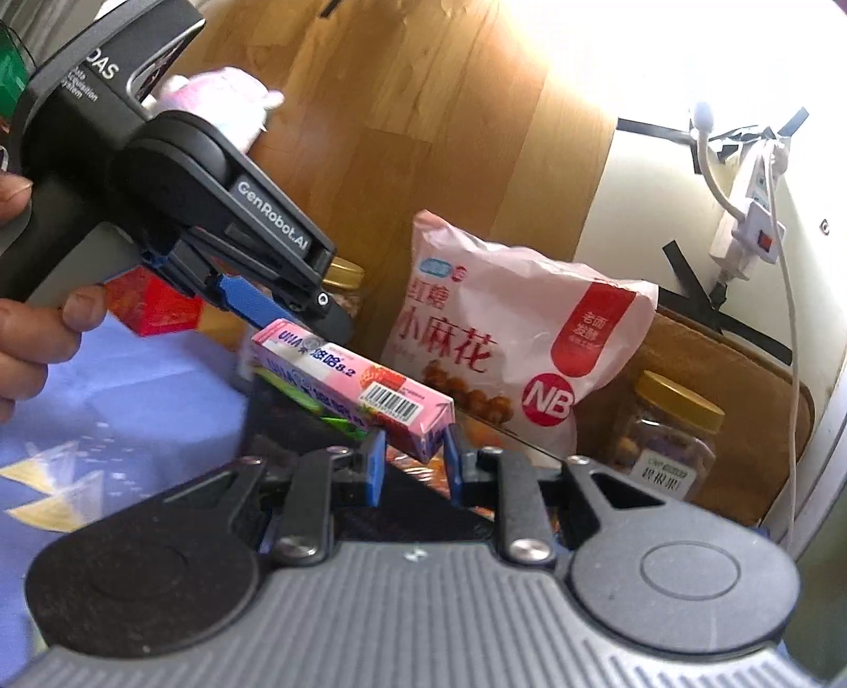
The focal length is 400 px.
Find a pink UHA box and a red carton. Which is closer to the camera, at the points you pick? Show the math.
Pink UHA box: at (357, 390), depth: about 15.6 cm
Red carton: at (139, 299), depth: about 37.0 cm
Comparison: 15.6 < 37.0
Answer: pink UHA box
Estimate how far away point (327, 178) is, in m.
0.426
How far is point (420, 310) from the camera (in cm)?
35.4
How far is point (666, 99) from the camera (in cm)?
31.0
